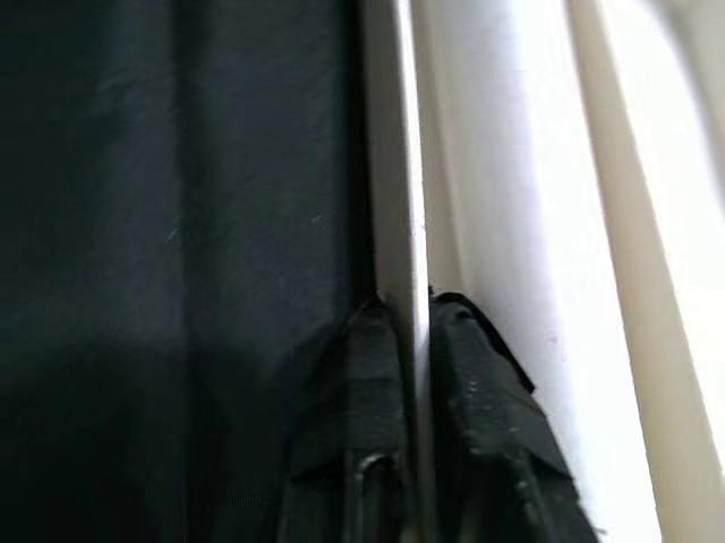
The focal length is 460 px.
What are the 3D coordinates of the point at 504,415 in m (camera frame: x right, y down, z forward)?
(0.019, 0.020, 0.061)

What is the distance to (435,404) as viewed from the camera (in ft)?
0.236

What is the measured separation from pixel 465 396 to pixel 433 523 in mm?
26

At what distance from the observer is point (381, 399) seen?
2.50 inches

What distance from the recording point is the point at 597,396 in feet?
0.292

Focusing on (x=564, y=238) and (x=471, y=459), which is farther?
(x=564, y=238)

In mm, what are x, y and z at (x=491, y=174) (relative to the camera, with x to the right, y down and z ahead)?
(29, -21, 104)

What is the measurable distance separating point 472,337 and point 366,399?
0.068ft

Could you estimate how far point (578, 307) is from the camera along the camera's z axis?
93 millimetres

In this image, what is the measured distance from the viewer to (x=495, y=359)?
70 mm

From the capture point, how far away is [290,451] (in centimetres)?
6.5

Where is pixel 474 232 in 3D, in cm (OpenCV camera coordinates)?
(2.4, -0.7, 10.1)

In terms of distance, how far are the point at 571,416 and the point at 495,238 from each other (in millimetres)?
38

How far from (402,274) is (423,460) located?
31mm

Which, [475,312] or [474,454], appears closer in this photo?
[474,454]

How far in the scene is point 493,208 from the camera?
0.101m

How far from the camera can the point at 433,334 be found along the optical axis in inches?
3.03

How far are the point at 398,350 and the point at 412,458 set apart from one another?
18 mm

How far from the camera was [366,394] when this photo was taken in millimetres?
64

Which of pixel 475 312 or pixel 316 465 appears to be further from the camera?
pixel 475 312

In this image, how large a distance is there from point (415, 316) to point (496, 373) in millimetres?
17
